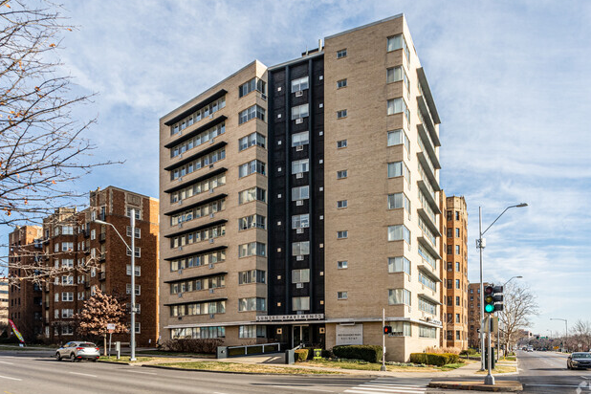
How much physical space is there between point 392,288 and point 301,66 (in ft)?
88.4

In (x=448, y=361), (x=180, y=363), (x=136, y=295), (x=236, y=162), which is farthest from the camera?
(x=136, y=295)

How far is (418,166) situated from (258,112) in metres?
18.4

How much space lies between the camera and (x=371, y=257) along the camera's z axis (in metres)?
45.6

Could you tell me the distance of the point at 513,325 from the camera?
79.6m

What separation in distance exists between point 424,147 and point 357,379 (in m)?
37.6

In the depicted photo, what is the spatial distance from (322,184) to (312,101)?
9.28 metres

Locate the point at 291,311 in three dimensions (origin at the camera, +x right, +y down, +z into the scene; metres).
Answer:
(-0.45, 11.89, 52.05)

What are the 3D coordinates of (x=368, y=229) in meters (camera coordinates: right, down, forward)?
(6.77, 2.96, 46.41)

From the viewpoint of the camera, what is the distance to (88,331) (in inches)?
1821

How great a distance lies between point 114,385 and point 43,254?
16067mm

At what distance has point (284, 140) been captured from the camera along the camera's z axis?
55.8 m

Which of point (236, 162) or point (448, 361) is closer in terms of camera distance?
point (448, 361)

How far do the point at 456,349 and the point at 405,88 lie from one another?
3575cm

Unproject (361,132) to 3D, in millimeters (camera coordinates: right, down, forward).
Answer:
(6306, -6216, 48310)

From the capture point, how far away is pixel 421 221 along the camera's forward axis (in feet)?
177

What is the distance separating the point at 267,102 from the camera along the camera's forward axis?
57.0 meters

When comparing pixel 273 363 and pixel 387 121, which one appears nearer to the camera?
pixel 273 363

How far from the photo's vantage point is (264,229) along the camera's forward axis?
2129 inches

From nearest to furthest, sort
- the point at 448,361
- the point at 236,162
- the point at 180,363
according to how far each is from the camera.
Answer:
the point at 180,363 < the point at 448,361 < the point at 236,162

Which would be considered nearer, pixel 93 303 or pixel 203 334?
pixel 93 303

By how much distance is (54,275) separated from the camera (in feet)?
29.4

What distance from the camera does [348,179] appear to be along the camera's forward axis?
1907 inches
